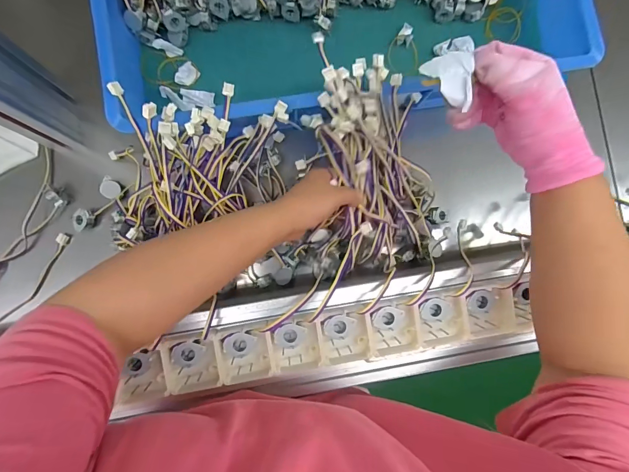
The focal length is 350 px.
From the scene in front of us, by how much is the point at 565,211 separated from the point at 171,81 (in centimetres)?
48.9

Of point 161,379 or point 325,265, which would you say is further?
point 325,265

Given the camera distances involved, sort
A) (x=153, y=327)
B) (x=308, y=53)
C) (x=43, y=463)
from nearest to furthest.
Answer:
1. (x=43, y=463)
2. (x=153, y=327)
3. (x=308, y=53)

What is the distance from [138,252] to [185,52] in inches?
13.82

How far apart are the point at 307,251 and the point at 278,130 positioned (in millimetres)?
172

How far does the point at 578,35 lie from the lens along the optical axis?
1.489ft

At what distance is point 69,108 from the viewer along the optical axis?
47.9 centimetres

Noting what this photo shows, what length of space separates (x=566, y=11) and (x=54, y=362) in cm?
66.1

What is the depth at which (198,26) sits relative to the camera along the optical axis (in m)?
0.494

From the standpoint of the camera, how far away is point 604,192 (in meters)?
0.274

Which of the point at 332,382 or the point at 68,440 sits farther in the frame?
the point at 332,382

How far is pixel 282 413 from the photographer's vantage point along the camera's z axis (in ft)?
0.895

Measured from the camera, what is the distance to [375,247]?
0.432 meters

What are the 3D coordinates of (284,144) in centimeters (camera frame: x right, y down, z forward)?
(-4.3, -12.8, 49.7)

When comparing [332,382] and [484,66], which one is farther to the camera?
[332,382]

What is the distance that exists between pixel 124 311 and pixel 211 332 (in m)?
0.093

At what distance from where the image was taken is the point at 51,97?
44.4 centimetres

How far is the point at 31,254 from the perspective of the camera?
0.503 meters

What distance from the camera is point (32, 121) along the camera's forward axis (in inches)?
16.24

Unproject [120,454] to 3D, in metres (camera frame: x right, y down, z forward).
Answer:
(-0.119, 0.134, 0.215)

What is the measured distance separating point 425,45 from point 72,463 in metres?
0.623

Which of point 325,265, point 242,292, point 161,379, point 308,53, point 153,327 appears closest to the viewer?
point 153,327

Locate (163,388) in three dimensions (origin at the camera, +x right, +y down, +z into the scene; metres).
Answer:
(-0.147, 0.148, 0.342)
